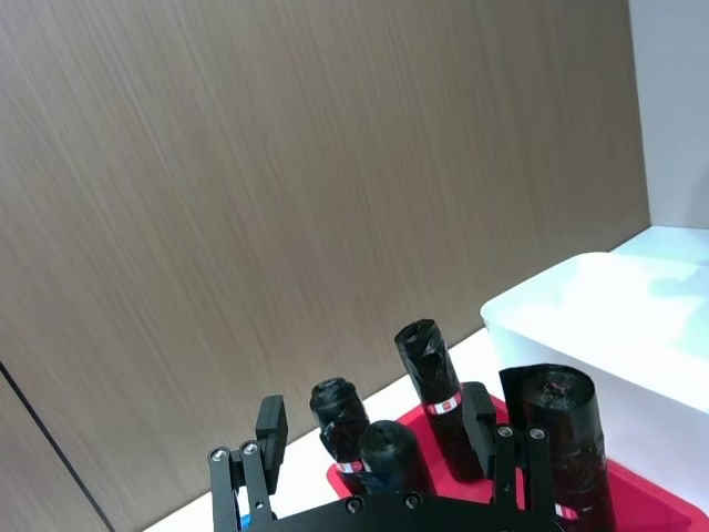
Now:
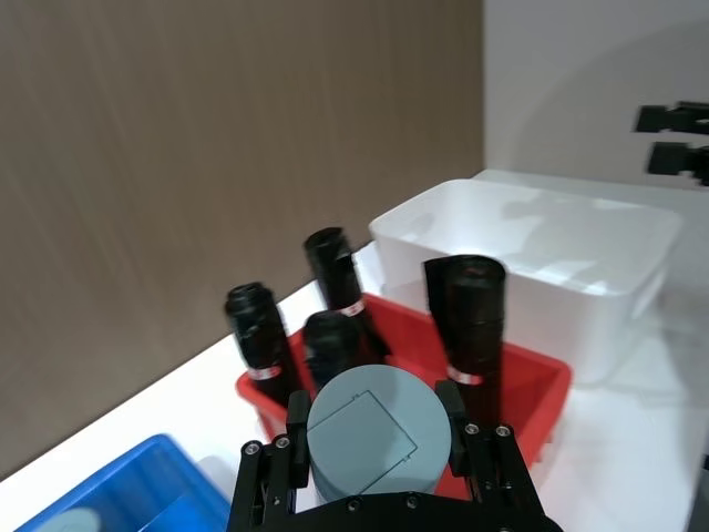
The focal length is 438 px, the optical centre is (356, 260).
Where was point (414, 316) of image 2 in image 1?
hidden
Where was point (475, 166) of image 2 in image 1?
[638, 223]
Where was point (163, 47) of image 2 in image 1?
[285, 160]
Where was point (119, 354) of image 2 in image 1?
[248, 423]
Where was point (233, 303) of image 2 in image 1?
[316, 398]
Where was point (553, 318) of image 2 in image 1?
[694, 444]
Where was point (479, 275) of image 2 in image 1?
[561, 392]
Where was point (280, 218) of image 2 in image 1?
[398, 298]
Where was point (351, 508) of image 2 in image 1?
on the gripper
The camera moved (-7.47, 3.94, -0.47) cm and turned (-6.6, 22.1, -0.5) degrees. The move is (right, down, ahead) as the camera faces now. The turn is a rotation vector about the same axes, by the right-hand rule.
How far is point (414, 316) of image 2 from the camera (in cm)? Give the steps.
In image 1: hidden, so can't triangulate
Estimated depth ~ 43.9 cm
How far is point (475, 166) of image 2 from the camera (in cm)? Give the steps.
In image 1: (638, 223)
Lens distortion: small
Corrected for the turn = (638, 223) rotated by (6.6, -22.1, 0.5) degrees = (441, 182)
Parallax in x = 441 - 475 = -34 px
Pixels from centre = 441 - 356 = 85 px
Depth = (focal length * move right - pixels from centre * move ahead) / parallax = (438 * (-7.47) - 85 * (-0.47)) / (-34) = (-3271.86 - (-39.95)) / (-34) = -3231.91 / (-34) = 95.1 cm
